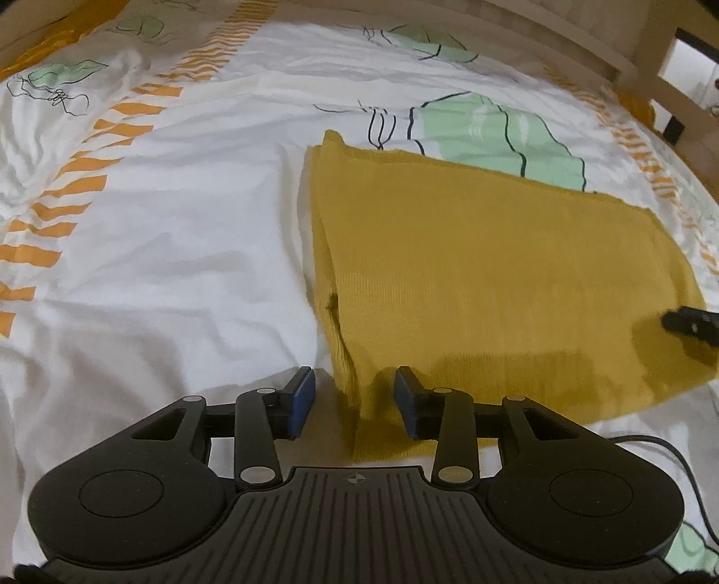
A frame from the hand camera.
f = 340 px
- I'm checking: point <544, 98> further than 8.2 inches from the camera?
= Yes.
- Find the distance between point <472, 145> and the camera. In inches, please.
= 11.9
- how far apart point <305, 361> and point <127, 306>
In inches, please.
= 3.8
